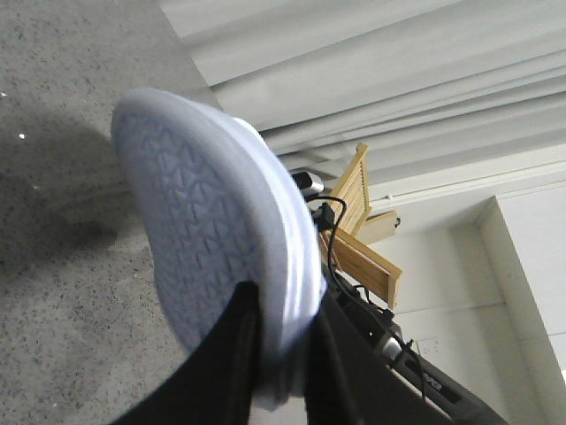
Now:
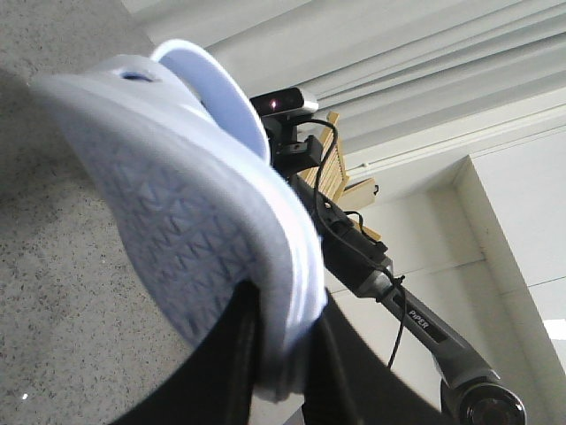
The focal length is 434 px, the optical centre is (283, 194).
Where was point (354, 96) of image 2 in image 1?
[384, 129]
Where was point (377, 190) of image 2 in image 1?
[398, 223]
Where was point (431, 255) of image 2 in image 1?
[448, 294]
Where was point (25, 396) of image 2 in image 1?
[55, 404]
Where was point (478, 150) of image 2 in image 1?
[506, 192]
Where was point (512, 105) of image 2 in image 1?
[543, 151]
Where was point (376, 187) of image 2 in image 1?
[397, 220]
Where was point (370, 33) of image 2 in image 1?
[407, 70]
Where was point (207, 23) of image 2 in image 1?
[249, 51]
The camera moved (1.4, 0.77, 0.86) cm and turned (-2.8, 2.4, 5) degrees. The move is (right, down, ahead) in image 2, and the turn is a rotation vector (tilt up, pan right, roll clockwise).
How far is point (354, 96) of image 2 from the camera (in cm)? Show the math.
In image 1: (384, 129)
Lens distortion: small
With the camera's turn undone = (384, 129) rotated by (2.8, -2.4, -5) degrees = (359, 100)
Shift in x = 359 − 354 = 5 px, too small to triangulate
Depth ≈ 104.9 cm
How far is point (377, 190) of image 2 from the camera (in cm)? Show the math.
In image 1: (398, 223)
Lens distortion: small
With the camera's turn undone = (398, 223) rotated by (2.8, -2.4, -5) degrees = (380, 192)
Shift in x = 380 − 377 = 3 px, too small to triangulate
Depth ≈ 175.0 cm
